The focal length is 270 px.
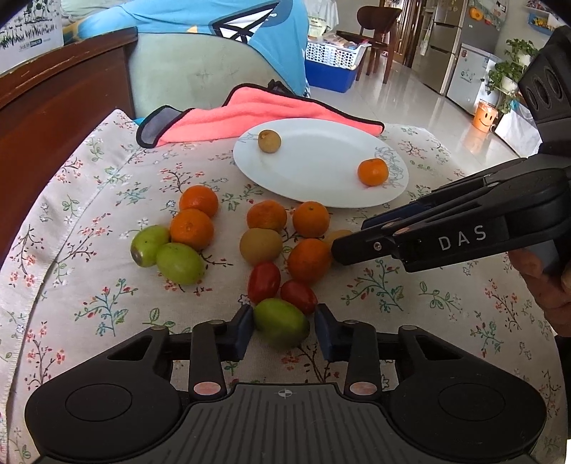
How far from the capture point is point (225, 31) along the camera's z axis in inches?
12.30

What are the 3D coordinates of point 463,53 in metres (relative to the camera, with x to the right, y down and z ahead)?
(1.847, -2.012, 1.737)

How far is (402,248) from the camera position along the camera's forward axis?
113 millimetres

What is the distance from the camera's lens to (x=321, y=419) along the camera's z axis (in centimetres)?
5.0

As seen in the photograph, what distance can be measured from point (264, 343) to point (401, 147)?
1.186 ft

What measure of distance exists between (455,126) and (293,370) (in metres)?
2.210

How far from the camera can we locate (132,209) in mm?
228

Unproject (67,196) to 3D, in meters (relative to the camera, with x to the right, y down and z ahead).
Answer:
(-0.239, -0.056, 0.215)

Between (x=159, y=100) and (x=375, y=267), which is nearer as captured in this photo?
(x=375, y=267)

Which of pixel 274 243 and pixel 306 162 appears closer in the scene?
pixel 274 243

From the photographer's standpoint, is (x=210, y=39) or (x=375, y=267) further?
(x=210, y=39)

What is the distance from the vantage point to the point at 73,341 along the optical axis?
139 millimetres

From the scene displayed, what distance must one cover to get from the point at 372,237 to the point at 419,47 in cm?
400.6

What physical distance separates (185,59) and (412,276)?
1.516 feet

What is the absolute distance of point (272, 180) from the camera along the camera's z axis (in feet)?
0.837

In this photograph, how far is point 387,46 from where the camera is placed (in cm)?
176.2

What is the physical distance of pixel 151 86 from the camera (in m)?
0.374

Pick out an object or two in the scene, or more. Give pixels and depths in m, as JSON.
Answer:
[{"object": "floral tablecloth", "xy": [107, 286], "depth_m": 0.172}, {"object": "green fruit", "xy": [281, 322], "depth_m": 0.148}]
